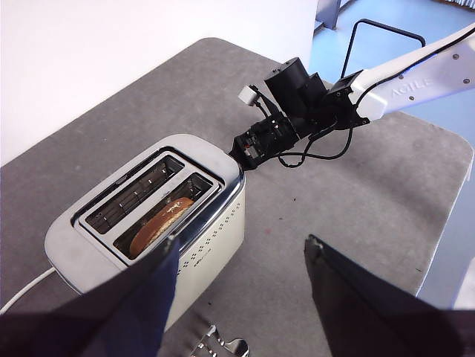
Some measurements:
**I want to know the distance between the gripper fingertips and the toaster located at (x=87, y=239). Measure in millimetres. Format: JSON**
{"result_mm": 332}

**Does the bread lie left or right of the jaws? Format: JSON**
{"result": "left"}

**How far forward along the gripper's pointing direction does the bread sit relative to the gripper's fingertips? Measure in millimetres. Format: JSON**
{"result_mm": 282}

